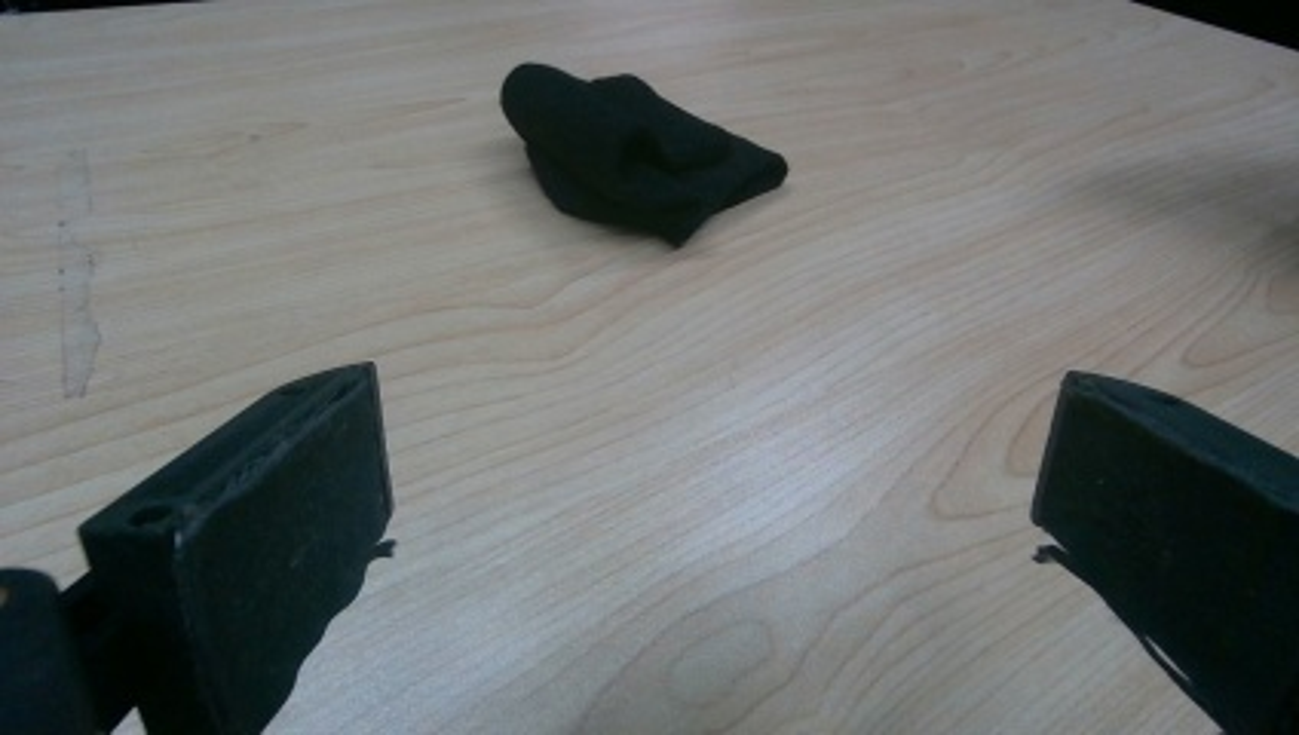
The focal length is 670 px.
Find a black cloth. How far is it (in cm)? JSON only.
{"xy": [638, 166], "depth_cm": 23.1}
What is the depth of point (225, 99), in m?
0.305
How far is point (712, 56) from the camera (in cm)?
38.8
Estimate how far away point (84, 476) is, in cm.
15.4
